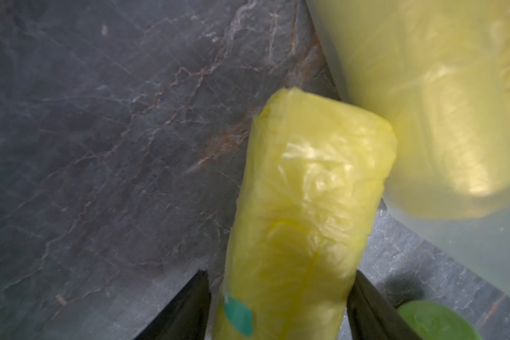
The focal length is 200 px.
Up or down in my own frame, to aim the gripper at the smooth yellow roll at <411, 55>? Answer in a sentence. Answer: For pointing at the smooth yellow roll at <411, 55>, the required vertical shift in the gripper's own frame is up.
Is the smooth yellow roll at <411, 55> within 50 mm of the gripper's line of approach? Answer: Nope.
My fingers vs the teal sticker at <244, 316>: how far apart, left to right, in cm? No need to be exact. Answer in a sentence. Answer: To be in line with the teal sticker at <244, 316>, the fingertips should slide 1 cm left.
